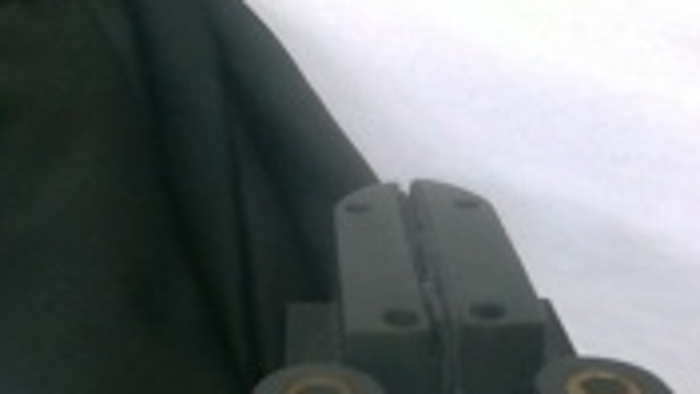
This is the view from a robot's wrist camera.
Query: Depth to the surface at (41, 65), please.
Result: About 0.157 metres
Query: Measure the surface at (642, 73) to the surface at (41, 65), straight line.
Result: About 0.109 metres
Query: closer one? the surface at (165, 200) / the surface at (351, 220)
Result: The surface at (351, 220)
